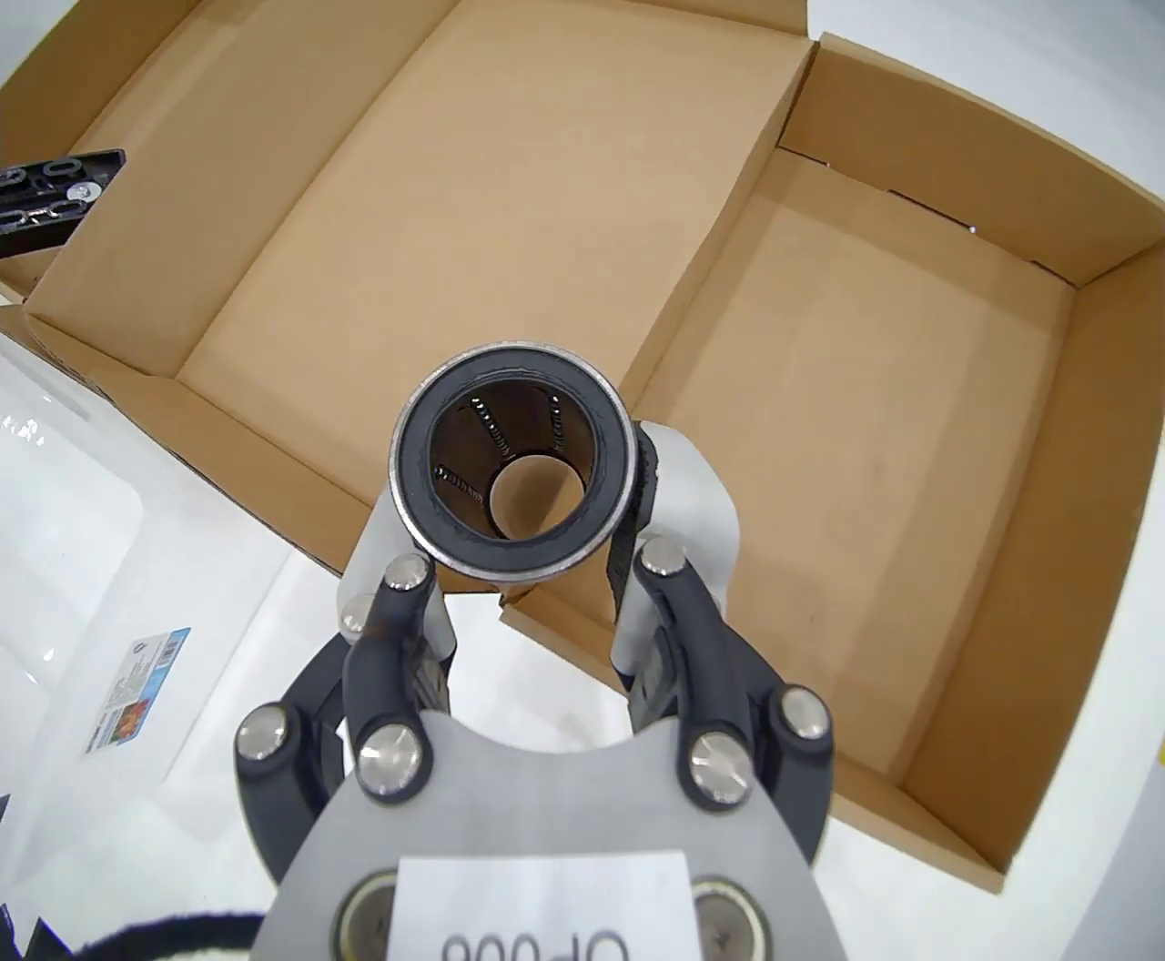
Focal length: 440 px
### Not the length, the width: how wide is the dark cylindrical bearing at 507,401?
About 50 mm, judging by the image.

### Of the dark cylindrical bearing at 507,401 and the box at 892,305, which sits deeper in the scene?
The box is farther.

